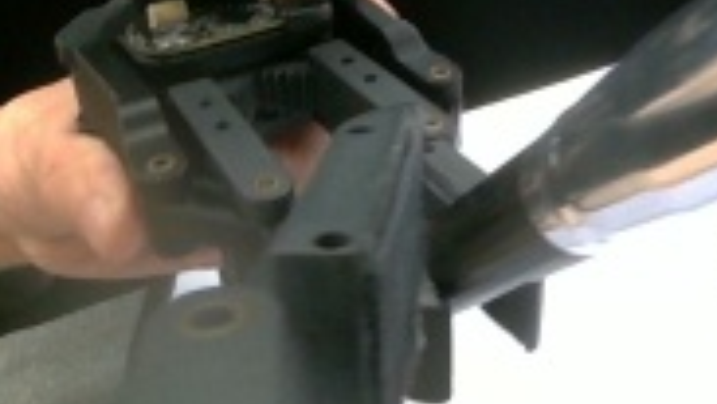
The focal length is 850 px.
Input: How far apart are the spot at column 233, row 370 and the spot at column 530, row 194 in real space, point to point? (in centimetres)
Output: Approx. 5.2 cm
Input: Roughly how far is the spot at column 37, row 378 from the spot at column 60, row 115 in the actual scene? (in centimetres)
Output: Approx. 147.7 cm
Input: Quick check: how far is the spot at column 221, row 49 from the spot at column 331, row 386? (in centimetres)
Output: Approx. 13.2 cm
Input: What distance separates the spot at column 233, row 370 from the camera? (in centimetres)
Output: Approx. 7.1 cm
